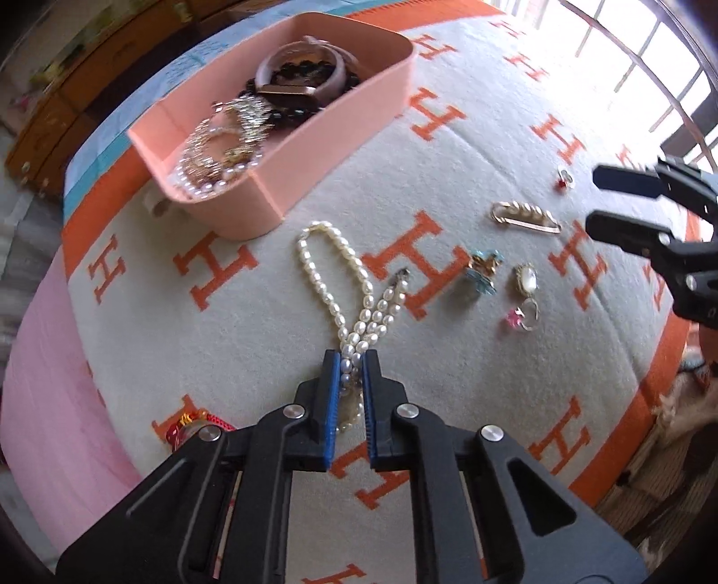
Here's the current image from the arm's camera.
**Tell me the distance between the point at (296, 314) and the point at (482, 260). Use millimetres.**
100 millimetres

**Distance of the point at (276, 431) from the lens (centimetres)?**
6.7 centimetres

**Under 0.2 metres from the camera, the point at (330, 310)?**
yes

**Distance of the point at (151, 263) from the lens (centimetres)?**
14.8 centimetres

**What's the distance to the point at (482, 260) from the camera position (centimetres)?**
13.4 centimetres

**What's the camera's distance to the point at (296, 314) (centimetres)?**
13.6 centimetres

